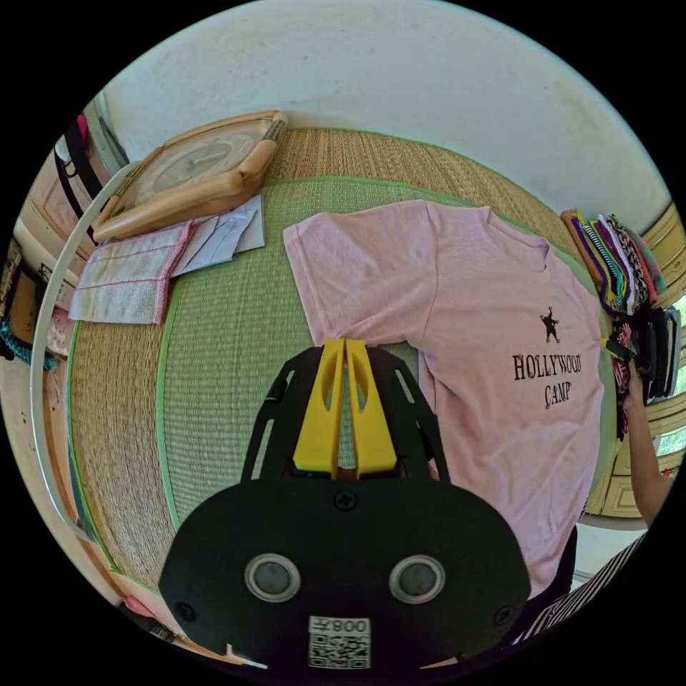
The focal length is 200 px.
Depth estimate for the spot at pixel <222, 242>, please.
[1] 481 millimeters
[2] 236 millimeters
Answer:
[2]
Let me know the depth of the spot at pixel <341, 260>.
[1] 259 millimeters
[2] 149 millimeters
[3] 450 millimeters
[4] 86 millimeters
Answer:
[1]
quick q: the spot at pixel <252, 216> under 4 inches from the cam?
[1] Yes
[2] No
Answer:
[2]
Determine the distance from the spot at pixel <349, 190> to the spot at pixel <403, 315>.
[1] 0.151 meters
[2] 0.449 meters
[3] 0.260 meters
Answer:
[3]
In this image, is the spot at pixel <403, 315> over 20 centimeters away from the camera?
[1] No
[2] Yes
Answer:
[2]
